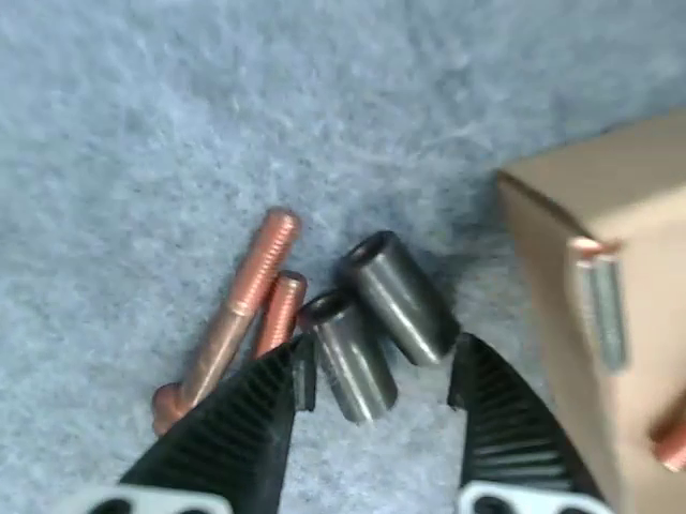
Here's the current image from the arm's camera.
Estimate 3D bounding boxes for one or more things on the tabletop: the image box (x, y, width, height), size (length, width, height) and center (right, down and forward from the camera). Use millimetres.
dark metal cylinder: [339, 231, 121, 135], [35, 17, 16], [16, 10, 128] mm

